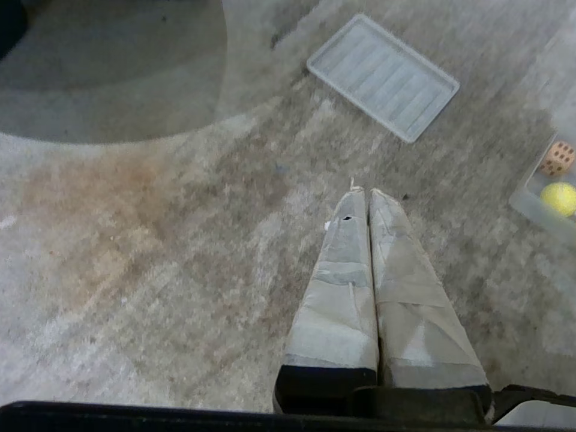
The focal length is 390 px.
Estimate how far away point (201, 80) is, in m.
0.760
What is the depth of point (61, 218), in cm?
65.7
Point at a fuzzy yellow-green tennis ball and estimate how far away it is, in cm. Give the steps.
Position in the image: (559, 195)
Opposite edges: (553, 208), (569, 184)
Size in pixels = sqrt((569 - 553)**2 + (208 - 184)**2) = 29 px
Real size ~ 5.4 cm
Distance from the camera = focal length * real size / size in pixels = 390 * 5.4 / 29 = 72.6 cm
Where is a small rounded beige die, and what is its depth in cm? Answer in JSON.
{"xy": [559, 158], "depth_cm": 71.5}
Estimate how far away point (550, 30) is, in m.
0.875
